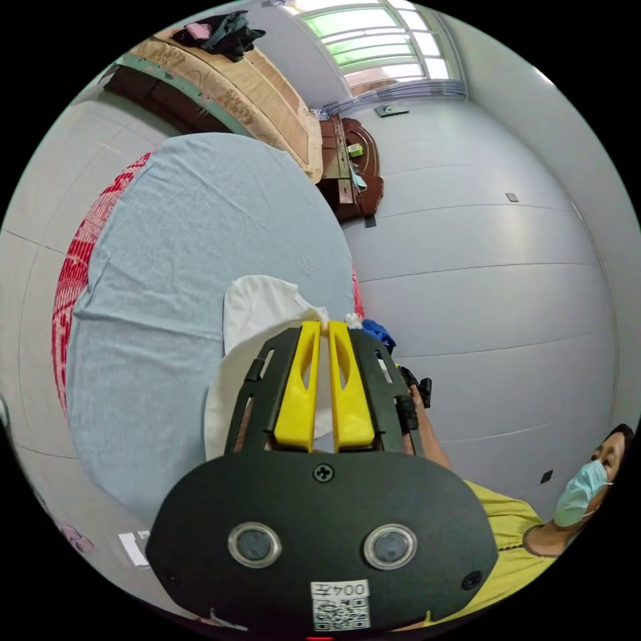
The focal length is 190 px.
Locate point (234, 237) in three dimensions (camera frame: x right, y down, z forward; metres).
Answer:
(-0.173, -0.172, 0.315)

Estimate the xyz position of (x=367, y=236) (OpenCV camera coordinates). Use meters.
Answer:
(0.344, -0.713, 1.372)

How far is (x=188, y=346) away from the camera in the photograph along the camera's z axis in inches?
8.83

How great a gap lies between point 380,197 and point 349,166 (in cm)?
45.2

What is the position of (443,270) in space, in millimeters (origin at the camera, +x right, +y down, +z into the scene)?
(800, -379, 1084)

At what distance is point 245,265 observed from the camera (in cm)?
33.8

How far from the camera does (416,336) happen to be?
1.112 metres

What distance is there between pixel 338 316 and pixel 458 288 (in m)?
0.873

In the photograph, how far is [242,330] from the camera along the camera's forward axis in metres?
0.314

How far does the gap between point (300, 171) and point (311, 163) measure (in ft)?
3.394

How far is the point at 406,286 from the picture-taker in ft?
3.895

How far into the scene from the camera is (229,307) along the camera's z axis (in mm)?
292

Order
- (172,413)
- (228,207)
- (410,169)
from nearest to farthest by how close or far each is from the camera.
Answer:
(172,413) → (228,207) → (410,169)

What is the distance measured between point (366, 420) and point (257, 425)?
4.2cm

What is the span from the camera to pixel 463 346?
96.3 cm

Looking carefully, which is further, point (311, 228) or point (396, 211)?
point (396, 211)

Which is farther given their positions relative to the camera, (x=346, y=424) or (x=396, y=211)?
(x=396, y=211)

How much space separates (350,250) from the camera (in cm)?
141.6

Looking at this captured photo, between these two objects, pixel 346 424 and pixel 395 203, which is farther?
pixel 395 203

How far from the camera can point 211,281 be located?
0.270 meters

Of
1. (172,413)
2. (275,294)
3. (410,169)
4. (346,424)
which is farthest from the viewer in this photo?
(410,169)

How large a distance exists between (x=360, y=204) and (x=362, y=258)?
1.583 ft

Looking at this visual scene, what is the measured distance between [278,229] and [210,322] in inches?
12.36
